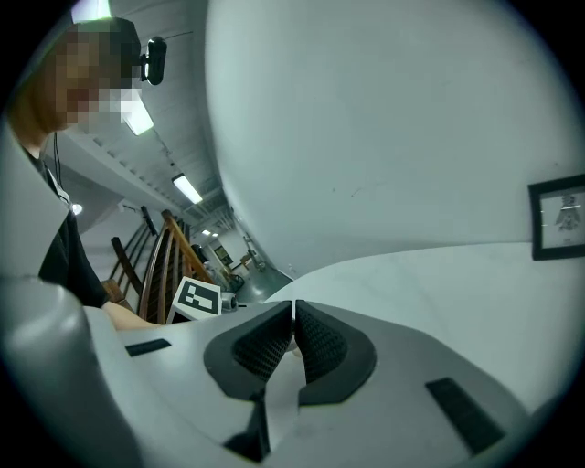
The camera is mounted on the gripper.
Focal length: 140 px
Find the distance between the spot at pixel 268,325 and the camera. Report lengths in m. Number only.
0.077
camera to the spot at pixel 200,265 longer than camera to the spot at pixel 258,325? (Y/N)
Y.
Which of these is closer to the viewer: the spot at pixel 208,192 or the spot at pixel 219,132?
spot at pixel 219,132
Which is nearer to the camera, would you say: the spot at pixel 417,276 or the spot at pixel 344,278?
spot at pixel 417,276
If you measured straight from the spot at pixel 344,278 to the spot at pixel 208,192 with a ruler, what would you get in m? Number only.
3.366
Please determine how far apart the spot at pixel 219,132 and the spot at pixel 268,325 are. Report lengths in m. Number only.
1.443
